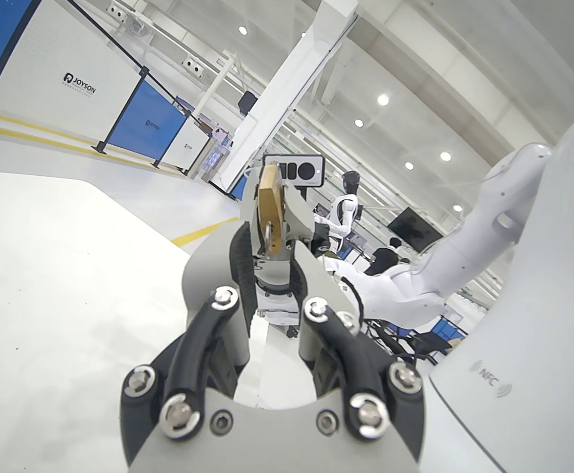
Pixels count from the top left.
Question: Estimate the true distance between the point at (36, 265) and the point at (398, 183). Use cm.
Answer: 785.6 cm

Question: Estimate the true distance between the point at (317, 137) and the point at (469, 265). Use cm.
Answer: 725.8 cm

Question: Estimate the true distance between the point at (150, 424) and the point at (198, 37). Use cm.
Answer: 864.7 cm

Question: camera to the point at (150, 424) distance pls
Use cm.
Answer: 6.8 cm

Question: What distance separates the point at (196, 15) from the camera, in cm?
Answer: 637.6 cm

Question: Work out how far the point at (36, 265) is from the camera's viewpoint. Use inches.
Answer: 12.0 in

